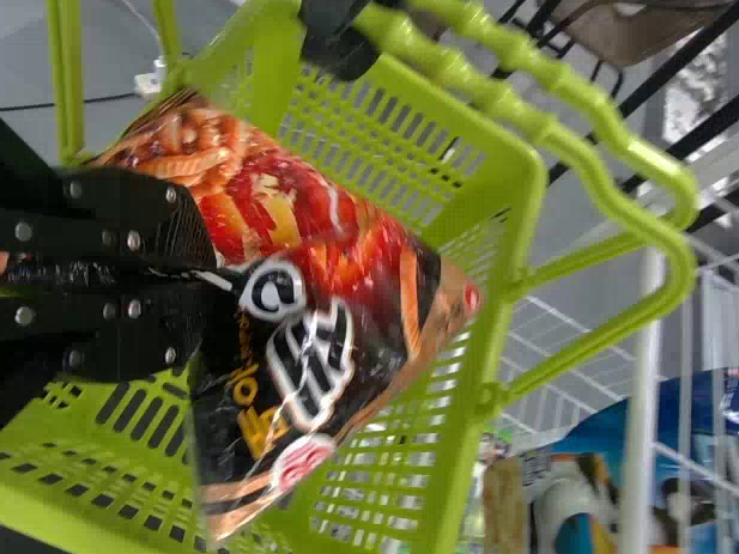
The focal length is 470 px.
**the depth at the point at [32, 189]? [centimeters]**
10 cm

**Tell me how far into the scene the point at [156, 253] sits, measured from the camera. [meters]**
0.14 m

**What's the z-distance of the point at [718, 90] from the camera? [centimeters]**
265 cm

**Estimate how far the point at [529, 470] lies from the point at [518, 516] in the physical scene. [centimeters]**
4 cm

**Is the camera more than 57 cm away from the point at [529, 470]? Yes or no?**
No

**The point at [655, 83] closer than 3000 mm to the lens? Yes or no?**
Yes

